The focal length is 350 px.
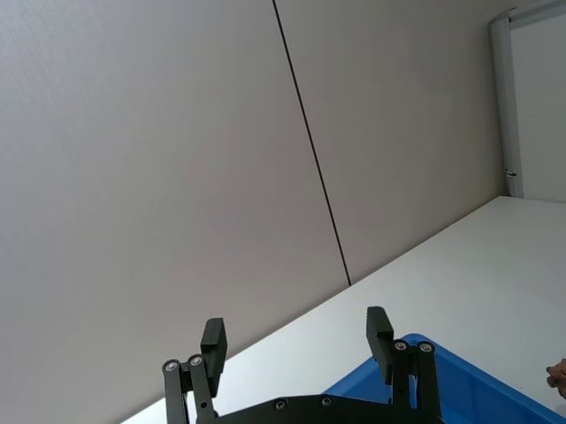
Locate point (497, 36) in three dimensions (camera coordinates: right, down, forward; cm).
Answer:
(39.3, -31.4, 63.6)

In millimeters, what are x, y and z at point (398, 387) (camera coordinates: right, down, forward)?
(46, 73, 140)

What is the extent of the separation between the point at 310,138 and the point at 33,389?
18.89 inches

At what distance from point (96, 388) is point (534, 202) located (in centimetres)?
80.3

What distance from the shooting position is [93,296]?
16.74 inches

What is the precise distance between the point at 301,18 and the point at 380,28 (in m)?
0.143

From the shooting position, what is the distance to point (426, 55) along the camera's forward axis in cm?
60.1

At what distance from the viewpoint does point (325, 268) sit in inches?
22.76

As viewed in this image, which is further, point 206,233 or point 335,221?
point 335,221

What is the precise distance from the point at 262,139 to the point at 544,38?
50.6 centimetres

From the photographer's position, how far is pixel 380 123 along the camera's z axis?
0.585m

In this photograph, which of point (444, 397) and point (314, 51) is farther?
point (314, 51)

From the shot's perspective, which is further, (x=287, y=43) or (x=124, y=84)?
(x=287, y=43)

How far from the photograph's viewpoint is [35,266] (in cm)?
39.4

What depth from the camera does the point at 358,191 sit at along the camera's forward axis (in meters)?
0.587

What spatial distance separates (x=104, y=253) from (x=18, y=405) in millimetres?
194

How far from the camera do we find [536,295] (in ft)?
1.494

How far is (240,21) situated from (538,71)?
1.695 ft

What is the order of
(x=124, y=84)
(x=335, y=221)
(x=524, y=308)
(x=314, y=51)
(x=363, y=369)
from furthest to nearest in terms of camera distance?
(x=335, y=221)
(x=314, y=51)
(x=524, y=308)
(x=124, y=84)
(x=363, y=369)

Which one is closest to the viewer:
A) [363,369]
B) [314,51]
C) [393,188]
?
[363,369]

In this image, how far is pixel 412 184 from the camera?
63.9 centimetres

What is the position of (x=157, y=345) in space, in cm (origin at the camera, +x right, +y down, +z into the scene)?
(-17.1, 18.9, 46.9)

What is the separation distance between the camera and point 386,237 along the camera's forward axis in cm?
63.1
